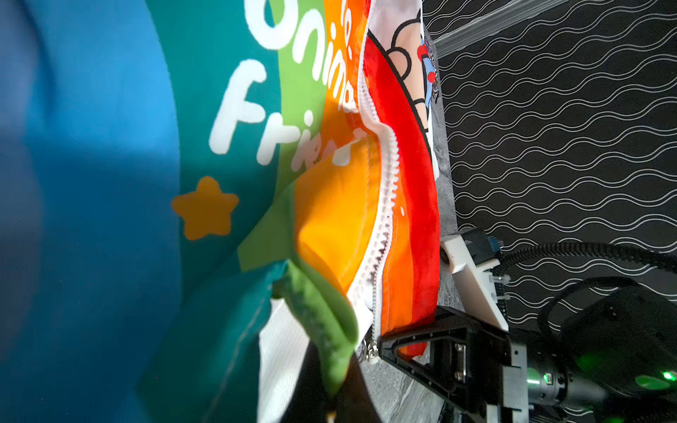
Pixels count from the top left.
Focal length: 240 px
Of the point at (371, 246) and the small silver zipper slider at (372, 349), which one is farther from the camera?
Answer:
small silver zipper slider at (372, 349)
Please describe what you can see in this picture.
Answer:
A brightly coloured fabric item with blue, teal, green, orange and red bands, white lettering and a white zipper fills much of the view. Black robot hardware is at the lower right, with another dark gripper part at the bottom edge. Behind them is a grey surface and a black area patterned with white wavy lines.
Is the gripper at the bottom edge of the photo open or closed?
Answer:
It looks closed, or nearly so.
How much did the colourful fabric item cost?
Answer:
The photo can't tell us that.
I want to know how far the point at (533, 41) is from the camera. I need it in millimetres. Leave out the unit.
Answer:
581
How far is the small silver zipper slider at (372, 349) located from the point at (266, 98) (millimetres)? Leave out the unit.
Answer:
220
